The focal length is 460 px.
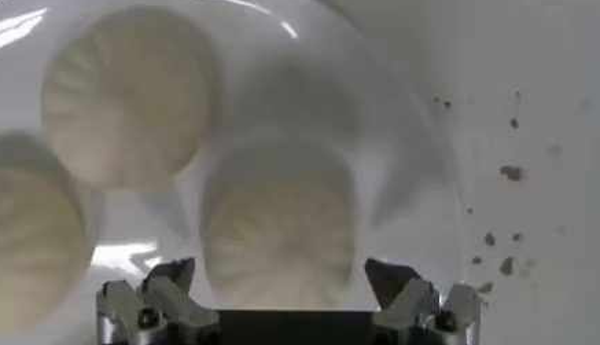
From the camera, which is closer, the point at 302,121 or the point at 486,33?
the point at 302,121

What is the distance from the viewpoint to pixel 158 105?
205 mm

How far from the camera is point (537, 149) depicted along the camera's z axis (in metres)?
0.286

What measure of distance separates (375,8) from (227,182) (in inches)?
5.12

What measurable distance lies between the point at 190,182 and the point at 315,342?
0.400 ft

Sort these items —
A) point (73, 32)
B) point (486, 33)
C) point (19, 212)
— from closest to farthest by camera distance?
point (19, 212) → point (73, 32) → point (486, 33)

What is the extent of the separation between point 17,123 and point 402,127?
0.655 feet

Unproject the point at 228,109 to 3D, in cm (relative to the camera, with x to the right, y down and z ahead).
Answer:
(-3.9, -3.4, 24.2)

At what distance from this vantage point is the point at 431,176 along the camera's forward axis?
0.256m

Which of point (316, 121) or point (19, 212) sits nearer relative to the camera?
point (19, 212)

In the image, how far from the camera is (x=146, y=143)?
0.205m

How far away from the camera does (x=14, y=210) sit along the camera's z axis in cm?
19.0

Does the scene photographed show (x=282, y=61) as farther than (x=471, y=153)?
No

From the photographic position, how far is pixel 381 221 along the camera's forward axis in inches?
10.26

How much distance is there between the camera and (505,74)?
280mm

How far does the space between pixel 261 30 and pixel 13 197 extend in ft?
0.470

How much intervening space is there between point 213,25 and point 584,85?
0.226 m

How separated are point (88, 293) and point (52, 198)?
5.9 cm

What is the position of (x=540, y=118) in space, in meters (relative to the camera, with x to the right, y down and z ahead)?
(0.143, -0.032, 0.285)

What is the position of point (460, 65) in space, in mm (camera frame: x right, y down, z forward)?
(93, -63, 274)

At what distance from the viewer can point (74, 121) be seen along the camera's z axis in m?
0.199

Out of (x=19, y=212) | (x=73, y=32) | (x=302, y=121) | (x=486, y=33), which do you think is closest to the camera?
(x=19, y=212)

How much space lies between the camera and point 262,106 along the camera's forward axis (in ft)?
0.801
